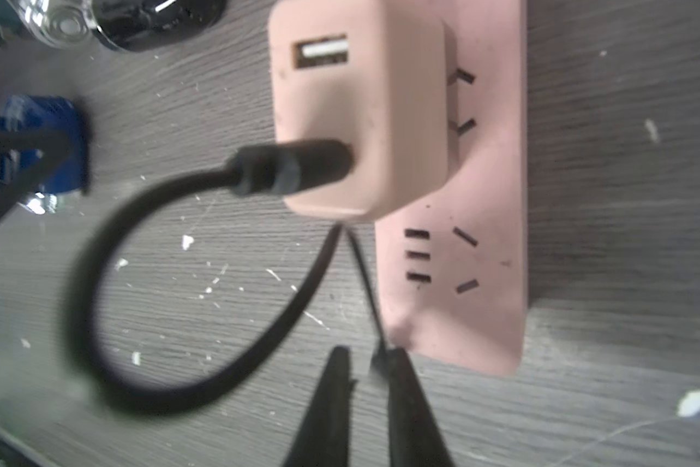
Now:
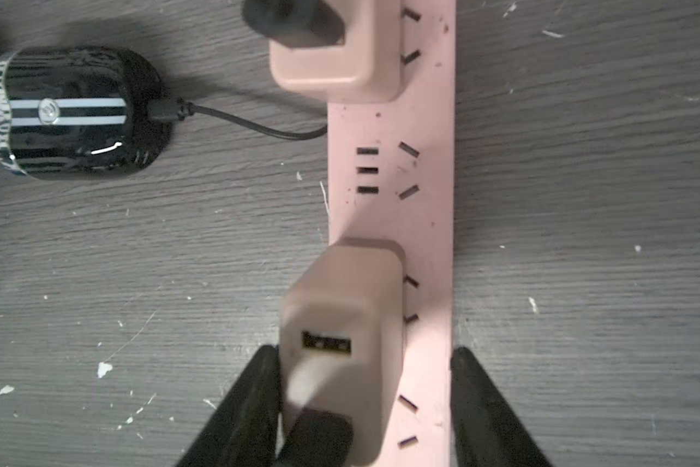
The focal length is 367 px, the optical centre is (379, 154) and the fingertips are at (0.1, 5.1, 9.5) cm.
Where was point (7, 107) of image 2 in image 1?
out of view
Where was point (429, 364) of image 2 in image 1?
[488, 184]
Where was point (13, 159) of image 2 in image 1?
[102, 32]
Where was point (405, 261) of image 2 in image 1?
[455, 49]
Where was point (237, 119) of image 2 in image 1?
out of view
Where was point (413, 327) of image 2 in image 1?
[468, 138]
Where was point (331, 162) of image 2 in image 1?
out of view
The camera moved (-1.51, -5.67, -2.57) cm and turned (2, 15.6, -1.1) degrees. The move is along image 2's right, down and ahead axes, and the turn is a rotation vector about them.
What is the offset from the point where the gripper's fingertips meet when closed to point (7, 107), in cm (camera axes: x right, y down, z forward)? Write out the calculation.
Match in image 1: out of view, so can't triangulate
Depth ≈ 15.4 cm
Right of the camera = (x - centre x) * depth / focal length = (7 - 379) * 15.4 / 367 = -15.6 cm
Down from the camera = (y - centre y) * depth / focal length = (107 - 154) * 15.4 / 367 = -2.0 cm
Offset = (right, down, depth) - fingertips = (-15.6, -2.0, 15.4) - (0.1, 5.1, 9.5) = (-15.7, -7.1, 5.9) cm
Would the fingertips close on that exact spot? no
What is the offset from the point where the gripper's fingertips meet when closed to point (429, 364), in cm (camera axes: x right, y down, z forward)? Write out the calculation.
Match in image 1: (488, 184)
Lens distortion: small
Without the rotation = (488, 184) rotated by (-2, -15.6, 1.1) degrees = (385, 197)
Parallax in y = 197 - 364 = -167 px
Pixels from centre = 197 - 154 = 43 px
Depth = (focal length * move down - pixels from centre * move ahead) / parallax = (367 * (-5.67) - 43 * (-2.57)) / (-167) = (-2080.89 - (-110.51)) / (-167) = -1970.38 / (-167) = 11.8 cm
Right of the camera ≈ 1.6 cm
Down from the camera ≈ 6.3 cm
Offset = (right, down, depth) - fingertips = (1.6, 6.3, 11.8) - (0.1, 5.1, 9.5) = (1.5, 1.2, 2.3) cm
Would the fingertips close on that exact spot? no
